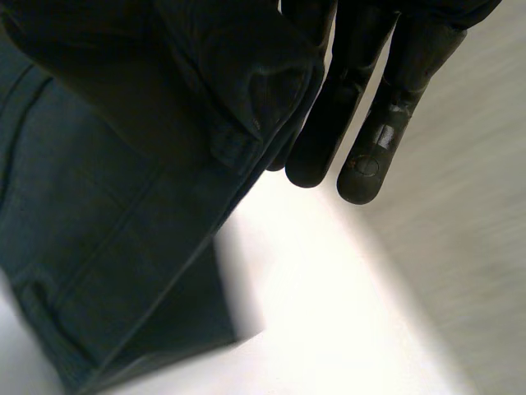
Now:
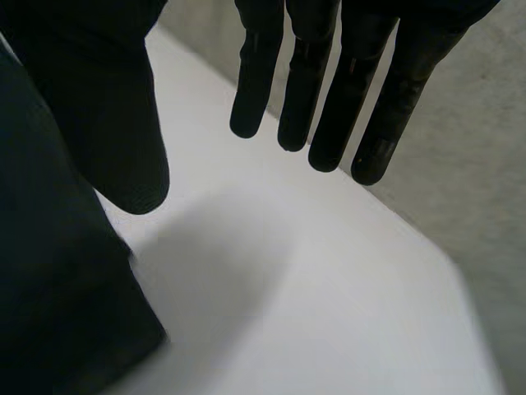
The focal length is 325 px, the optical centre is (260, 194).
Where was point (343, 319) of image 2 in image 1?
out of view
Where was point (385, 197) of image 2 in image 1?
[450, 344]
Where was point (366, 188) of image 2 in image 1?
[434, 327]
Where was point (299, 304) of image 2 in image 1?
out of view
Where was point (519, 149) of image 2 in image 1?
out of view
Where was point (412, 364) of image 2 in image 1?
out of view
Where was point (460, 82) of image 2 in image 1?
out of view
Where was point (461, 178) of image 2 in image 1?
out of view
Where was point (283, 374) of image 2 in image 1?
out of view
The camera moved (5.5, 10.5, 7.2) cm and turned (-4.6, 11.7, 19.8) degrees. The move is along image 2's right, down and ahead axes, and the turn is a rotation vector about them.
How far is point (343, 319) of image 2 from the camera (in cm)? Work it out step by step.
Same point in image 1: out of view, so can't triangulate
Depth: about 28.7 cm
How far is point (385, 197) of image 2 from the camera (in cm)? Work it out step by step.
Same point in image 1: (450, 344)
Lens distortion: small
With the camera's turn undone = (450, 344) rotated by (4.6, -11.7, -19.8) degrees = (396, 248)
Parallax in y = 248 - 197 = 51 px
Pixels from centre = 248 - 194 = 54 px
Depth = (focal length * move down - pixels from centre * move ahead) / parallax = (325 * 10.5 - 54 * 7.2) / 51 = (3412.5 - 388.8) / 51 = 3023.7 / 51 = 59.3 cm
